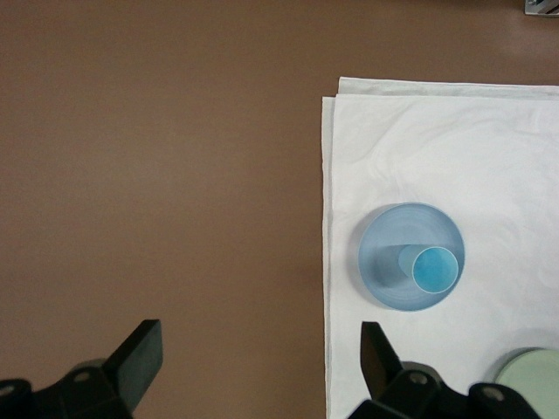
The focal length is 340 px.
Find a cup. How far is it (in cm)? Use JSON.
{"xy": [431, 265], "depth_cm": 58.7}
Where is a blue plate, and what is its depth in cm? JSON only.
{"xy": [410, 223], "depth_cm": 61.8}
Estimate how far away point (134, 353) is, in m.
0.123
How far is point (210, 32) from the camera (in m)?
0.593
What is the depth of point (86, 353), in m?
0.615
